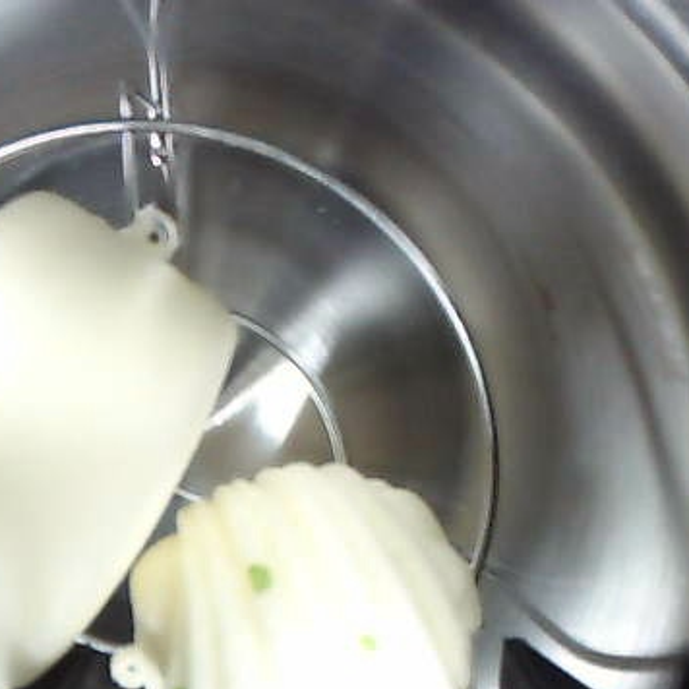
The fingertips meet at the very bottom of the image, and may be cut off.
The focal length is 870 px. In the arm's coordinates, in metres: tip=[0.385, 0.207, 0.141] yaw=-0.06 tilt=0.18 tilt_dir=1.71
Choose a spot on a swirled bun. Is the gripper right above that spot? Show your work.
Swirled bun: pixel (314, 659)
Spot straight below the gripper: (305, 671)
Error right in the picture ≈ 0.001 m
Error up in the picture ≈ 0.005 m
Picture right, in the arm's axes = (cos(yaw), sin(yaw)) = (cos(-0.06), sin(-0.06)) = (0.998, -0.060)
Picture up, in the arm's axes = (-sin(yaw), cos(yaw)) = (0.060, 0.998)
Move = error right × picture right + error up × picture up = 0.001 × (0.998, -0.060) + 0.005 × (0.060, 0.998) = (0.001, 0.005) m
Target = tip + move = (0.385, 0.207) + (0.001, 0.005) = (0.386, 0.212) m
Length of the move = √(0.001² + 0.005²) = 0.005 m
Lined up (within 0.02 m)? 0.005 < 0.02, so yes
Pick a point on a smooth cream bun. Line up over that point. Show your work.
Smooth cream bun: pixel (2, 494)
Spot straight below the gripper: (305, 671)
Error right in the picture ≈ -0.035 m
Error up in the picture ≈ 0.029 m
Picture right, in the arm's axes = (cos(yaw), sin(yaw)) = (cos(-0.06), sin(-0.06)) = (0.998, -0.060)
Picture up, in the arm's axes = (-sin(yaw), cos(yaw)) = (0.060, 0.998)
Move = error right × picture right + error up × picture up = -0.035 × (0.998, -0.060) + 0.029 × (0.060, 0.998) = (-0.033, 0.031) m
Target = tip + move = (0.385, 0.207) + (-0.033, 0.031) = (0.352, 0.238) m
Length of the move = √((-0.033)² + 0.031²) = 0.045 m
Already lined up (within 0.02 m)? 0.045 ≥ 0.02, so no
